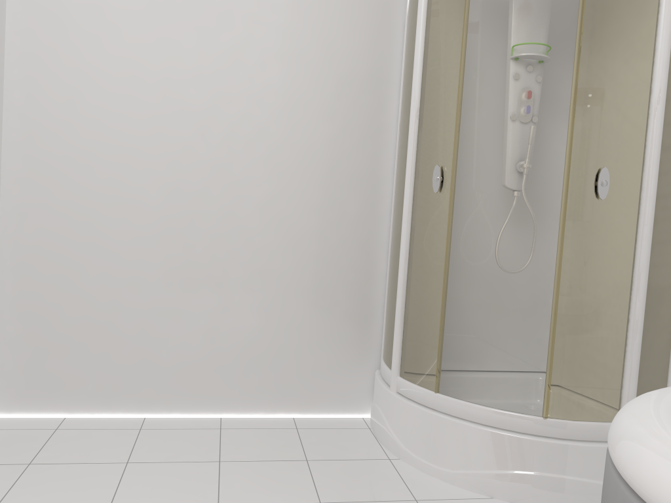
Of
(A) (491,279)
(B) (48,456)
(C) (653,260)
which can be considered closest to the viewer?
(C) (653,260)

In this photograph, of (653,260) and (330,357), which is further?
(330,357)

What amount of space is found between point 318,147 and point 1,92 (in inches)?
52.5

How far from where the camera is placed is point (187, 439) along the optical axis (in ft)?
7.81

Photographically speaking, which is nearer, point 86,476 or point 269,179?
point 86,476

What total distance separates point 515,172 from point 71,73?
1.97 m

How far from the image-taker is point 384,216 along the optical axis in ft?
8.99

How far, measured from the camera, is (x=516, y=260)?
2852mm

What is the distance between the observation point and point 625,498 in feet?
2.86

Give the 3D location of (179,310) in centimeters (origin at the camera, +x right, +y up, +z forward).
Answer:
(-70, -26, 260)

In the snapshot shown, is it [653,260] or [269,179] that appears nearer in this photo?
[653,260]

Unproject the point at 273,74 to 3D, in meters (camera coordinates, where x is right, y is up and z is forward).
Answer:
(-0.28, 0.79, 2.60)

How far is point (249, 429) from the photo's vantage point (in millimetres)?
2533

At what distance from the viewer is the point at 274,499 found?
1.93 m

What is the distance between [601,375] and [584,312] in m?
0.23

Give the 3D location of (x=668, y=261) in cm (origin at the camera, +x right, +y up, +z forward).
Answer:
(115, -4, 202)

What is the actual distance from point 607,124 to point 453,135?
0.52 m

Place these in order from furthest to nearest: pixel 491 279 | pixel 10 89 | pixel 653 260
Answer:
pixel 491 279 > pixel 10 89 > pixel 653 260

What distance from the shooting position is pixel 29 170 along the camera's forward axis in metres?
2.44

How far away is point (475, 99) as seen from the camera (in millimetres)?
2755

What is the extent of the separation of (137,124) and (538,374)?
7.30 feet

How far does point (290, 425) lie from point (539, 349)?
1.29 m

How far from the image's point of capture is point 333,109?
2.66m
